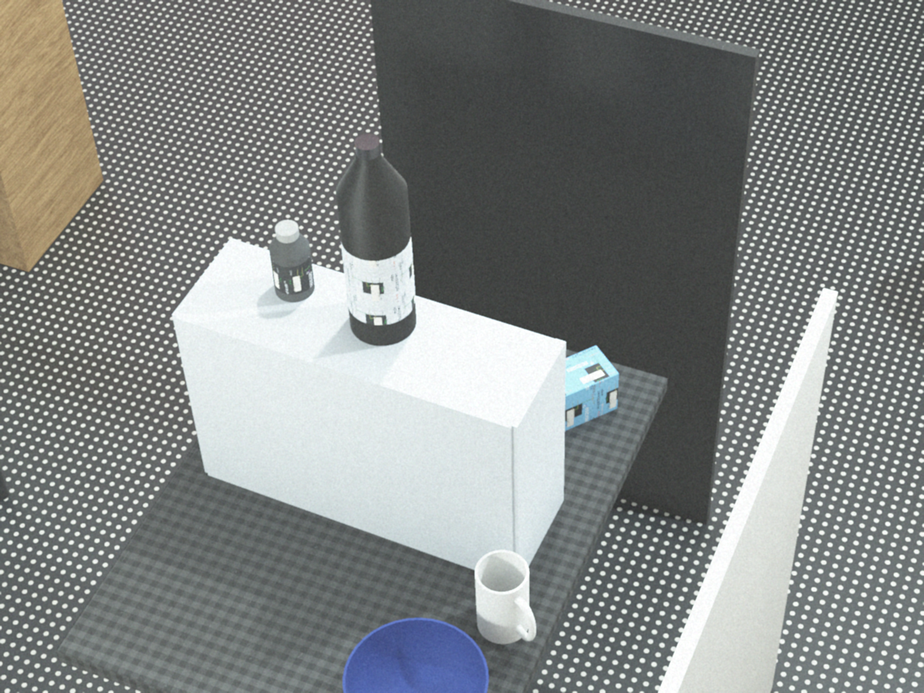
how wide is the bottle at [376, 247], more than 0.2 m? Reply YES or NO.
NO
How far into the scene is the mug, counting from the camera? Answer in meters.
2.4 m
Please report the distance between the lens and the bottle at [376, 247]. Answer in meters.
2.3 m
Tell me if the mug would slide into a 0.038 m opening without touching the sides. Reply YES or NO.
NO
